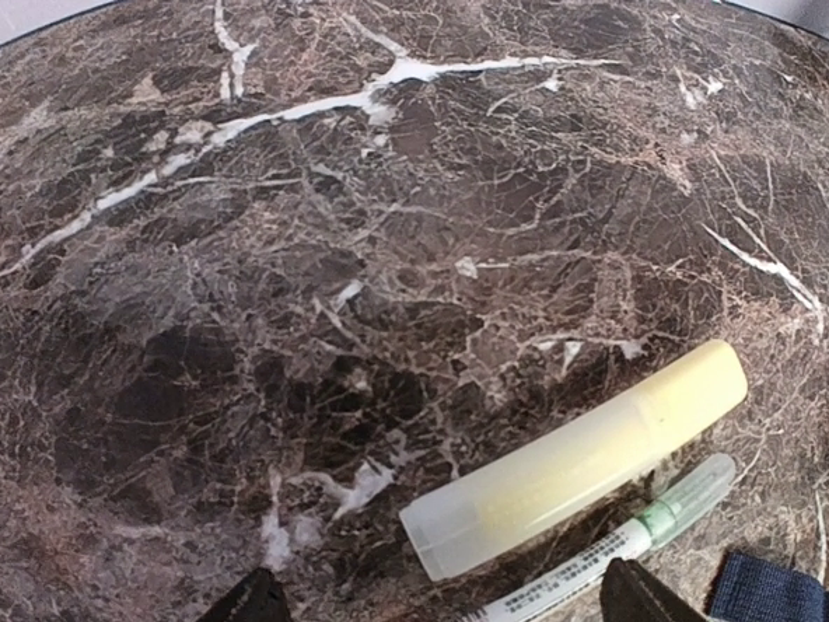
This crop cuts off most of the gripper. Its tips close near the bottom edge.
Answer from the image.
[request] how much do we shift the wrist sideways to center the fingers on the white pen at pixel column 560, row 590
Report lengths in meters. Just the number. Use signs: + is left.
[reply] -0.032
[request] Work out how far left or right the pale yellow tube at pixel column 574, row 464 is from the claw. Report lengths in meters. Just the number. Positive means left.
[reply] -0.034
[request] up/down in my cam frame to face the white pen at pixel column 560, row 590
[reply] down
[request] What's the approach-axis offset to the white pen at pixel column 560, row 590 from the fingertips? Report lengths in meters. Just the number.
[reply] 0.017
